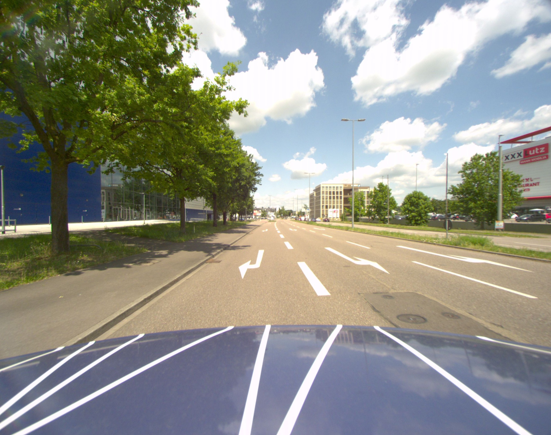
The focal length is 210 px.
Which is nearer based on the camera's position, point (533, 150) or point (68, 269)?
point (68, 269)

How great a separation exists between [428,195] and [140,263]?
4771cm

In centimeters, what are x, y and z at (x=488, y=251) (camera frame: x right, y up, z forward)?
(826, -134, 852)

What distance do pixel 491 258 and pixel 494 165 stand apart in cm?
2880

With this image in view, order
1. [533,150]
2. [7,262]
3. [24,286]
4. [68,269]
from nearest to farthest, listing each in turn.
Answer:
[24,286] < [68,269] < [7,262] < [533,150]

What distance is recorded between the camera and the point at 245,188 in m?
29.7

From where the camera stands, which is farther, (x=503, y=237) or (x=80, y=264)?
(x=503, y=237)

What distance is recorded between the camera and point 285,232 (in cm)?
2442

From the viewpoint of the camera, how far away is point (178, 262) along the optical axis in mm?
7594

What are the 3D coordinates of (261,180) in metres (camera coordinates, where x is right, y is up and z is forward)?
(-2.77, 6.77, 38.83)

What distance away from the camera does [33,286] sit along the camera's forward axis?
15.4ft

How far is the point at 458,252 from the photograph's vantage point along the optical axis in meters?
9.11

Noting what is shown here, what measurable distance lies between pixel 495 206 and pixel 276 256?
32221mm

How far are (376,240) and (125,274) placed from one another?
13.5 metres

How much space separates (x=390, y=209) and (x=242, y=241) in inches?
1856

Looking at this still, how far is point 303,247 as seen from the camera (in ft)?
39.0

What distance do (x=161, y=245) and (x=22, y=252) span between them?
17.0 feet

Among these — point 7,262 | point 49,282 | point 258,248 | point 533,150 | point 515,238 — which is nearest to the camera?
point 49,282

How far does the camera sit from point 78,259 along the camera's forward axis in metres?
7.30

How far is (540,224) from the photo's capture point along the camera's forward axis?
1068 inches

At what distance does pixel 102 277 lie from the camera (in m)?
5.58

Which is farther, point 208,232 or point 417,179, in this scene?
point 417,179

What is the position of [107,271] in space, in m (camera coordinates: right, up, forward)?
(-5.09, -1.64, 6.17)
